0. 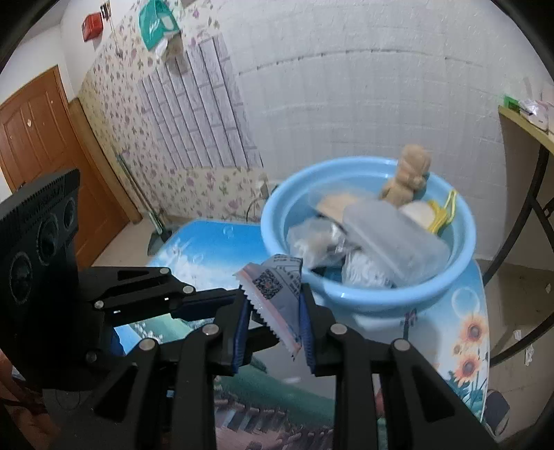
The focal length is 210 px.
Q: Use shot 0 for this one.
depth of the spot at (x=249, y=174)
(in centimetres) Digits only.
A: 91.8
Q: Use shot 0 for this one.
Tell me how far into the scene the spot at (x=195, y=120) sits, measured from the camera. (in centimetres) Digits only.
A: 81.1
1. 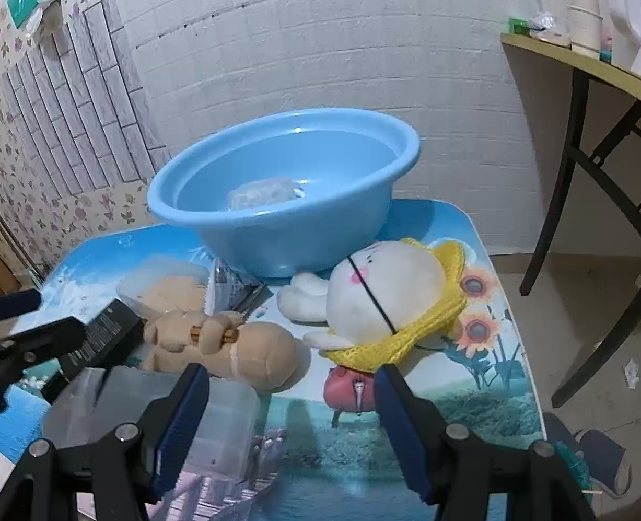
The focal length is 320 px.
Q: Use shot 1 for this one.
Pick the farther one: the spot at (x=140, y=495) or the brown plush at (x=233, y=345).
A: brown plush at (x=233, y=345)
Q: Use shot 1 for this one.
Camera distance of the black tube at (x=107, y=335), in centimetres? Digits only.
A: 22.4
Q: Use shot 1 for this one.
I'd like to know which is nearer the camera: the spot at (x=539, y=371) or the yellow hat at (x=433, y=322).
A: yellow hat at (x=433, y=322)
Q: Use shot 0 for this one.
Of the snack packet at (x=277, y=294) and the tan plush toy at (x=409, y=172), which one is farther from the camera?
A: tan plush toy
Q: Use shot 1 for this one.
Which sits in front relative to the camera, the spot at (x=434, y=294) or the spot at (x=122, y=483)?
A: spot at (x=122, y=483)
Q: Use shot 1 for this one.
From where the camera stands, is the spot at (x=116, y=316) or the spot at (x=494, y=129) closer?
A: spot at (x=116, y=316)
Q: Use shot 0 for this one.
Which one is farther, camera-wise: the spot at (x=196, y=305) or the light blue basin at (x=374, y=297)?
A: light blue basin at (x=374, y=297)
